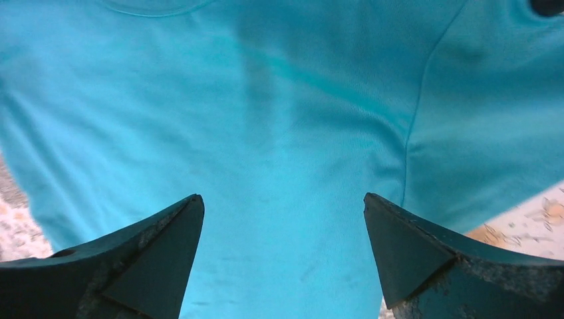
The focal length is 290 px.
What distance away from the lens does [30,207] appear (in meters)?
0.359

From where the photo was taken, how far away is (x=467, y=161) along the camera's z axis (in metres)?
0.179

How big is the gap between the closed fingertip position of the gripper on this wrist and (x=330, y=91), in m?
0.082

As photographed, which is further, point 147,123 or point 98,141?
point 98,141

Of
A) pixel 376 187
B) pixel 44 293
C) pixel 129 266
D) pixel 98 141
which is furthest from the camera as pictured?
pixel 98 141

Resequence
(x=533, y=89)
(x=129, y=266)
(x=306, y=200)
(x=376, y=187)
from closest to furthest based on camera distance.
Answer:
(x=129, y=266)
(x=533, y=89)
(x=376, y=187)
(x=306, y=200)

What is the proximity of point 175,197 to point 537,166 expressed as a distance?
0.282m

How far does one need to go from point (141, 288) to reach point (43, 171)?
33.1 cm

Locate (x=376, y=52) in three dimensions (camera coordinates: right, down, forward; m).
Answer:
(0.054, -0.066, 0.170)

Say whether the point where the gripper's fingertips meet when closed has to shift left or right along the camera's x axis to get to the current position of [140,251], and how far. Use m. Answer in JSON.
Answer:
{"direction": "left", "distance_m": 0.042}

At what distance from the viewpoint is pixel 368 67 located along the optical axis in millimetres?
174

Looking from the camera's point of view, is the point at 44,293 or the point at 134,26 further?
the point at 134,26

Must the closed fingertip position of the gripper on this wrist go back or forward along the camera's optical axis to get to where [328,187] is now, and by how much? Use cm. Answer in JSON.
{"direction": "forward", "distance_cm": 7.6}

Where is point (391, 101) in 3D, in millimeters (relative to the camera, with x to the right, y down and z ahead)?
(66, -38, 179)

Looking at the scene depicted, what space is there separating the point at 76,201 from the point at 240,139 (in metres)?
0.235

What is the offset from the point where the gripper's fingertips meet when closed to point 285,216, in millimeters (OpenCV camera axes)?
(2, 28, 102)

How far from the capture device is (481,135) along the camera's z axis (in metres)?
0.170

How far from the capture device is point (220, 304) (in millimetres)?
333

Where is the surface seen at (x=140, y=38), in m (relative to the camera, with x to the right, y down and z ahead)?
(-0.110, -0.094, 0.217)

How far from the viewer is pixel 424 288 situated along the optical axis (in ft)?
0.277

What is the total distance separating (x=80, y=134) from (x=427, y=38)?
31.2 cm

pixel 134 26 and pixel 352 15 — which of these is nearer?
pixel 352 15

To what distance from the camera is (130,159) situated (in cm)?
27.8

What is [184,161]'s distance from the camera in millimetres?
258

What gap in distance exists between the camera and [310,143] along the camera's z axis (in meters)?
0.213

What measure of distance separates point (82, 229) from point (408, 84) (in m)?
0.387
